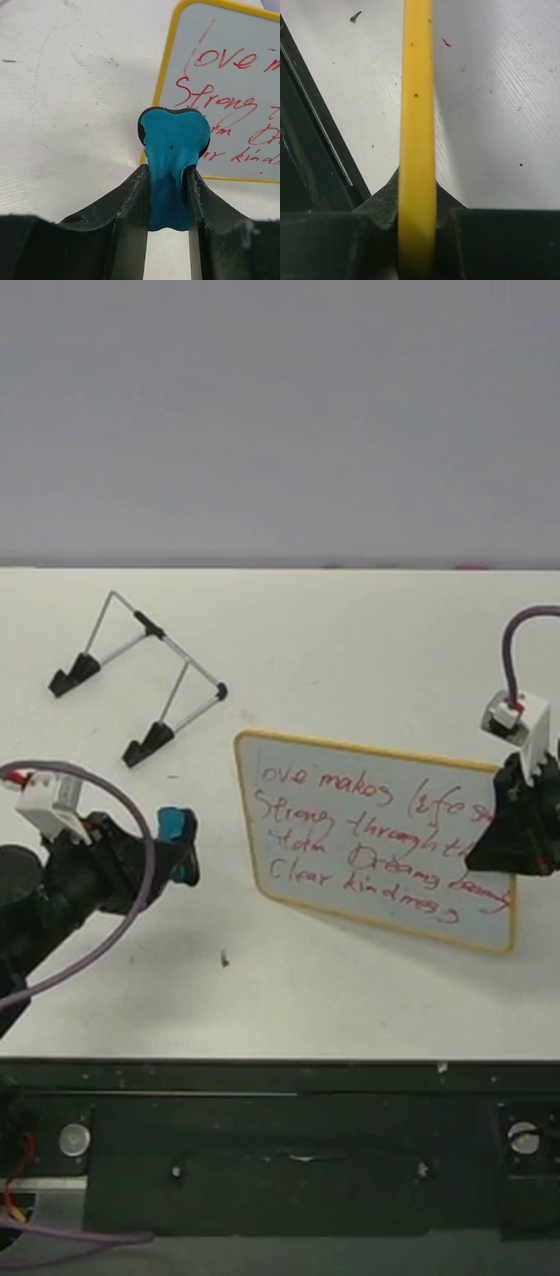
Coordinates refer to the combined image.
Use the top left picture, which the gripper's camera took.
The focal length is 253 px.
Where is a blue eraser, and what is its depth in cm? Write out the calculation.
Location: (173, 137)
Edge pixels: (173, 111), (175, 230)
Span in pixels = sqrt((175 - 173)**2 + (230 - 111)**2) = 119 px
Physical span ~ 6.7 cm
Depth = focal length * physical span / span in pixels = 253 * 6.7 / 119 = 14.2 cm
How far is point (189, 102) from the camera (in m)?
0.257
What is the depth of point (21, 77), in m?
0.273
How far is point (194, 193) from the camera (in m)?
0.101
